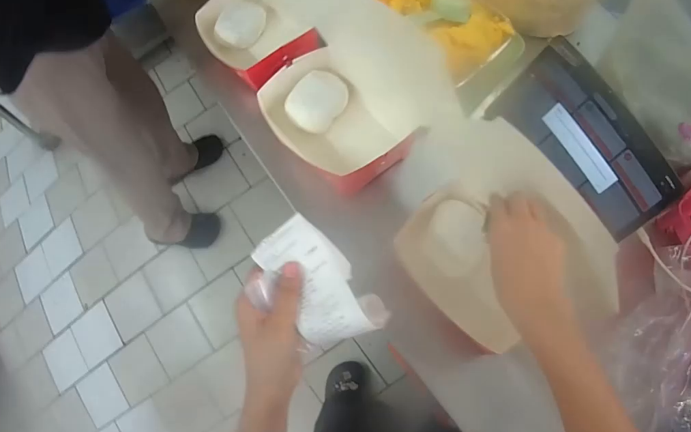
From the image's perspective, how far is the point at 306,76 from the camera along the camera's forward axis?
54.9cm

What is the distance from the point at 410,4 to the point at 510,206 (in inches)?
13.28

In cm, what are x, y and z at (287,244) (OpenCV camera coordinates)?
(-4.9, 2.4, 35.8)

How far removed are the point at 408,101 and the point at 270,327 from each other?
300 millimetres

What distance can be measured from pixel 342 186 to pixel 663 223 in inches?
18.70

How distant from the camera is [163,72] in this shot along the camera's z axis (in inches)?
57.99

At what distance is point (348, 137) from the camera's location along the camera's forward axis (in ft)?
1.834

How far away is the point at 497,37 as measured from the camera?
1.752 feet

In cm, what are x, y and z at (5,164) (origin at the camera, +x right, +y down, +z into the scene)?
(-154.8, -25.9, 143.8)

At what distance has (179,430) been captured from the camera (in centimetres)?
116.8

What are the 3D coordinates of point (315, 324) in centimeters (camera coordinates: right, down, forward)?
(-2.5, 8.9, 33.8)

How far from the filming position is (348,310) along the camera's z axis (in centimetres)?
33.4

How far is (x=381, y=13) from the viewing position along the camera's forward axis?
1.363ft

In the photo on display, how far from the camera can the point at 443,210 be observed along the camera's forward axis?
1.599ft

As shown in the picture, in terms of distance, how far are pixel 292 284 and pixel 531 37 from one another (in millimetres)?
542

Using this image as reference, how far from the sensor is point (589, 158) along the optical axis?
1.498 ft
